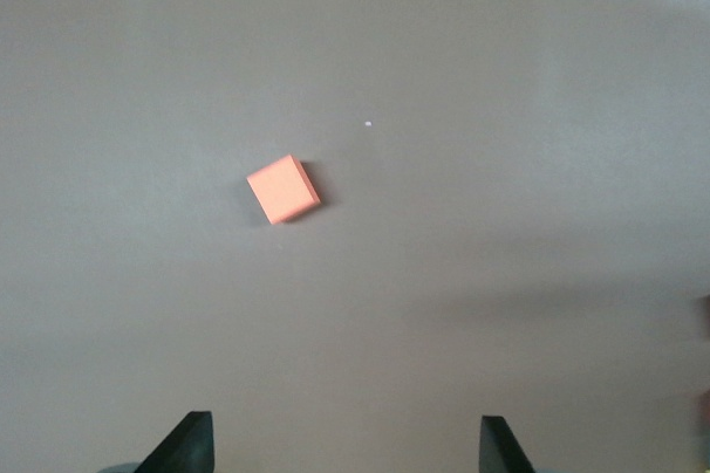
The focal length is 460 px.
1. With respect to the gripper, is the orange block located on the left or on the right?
left
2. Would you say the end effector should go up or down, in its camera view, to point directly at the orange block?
up
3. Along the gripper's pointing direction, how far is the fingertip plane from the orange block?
approx. 38.2 centimetres
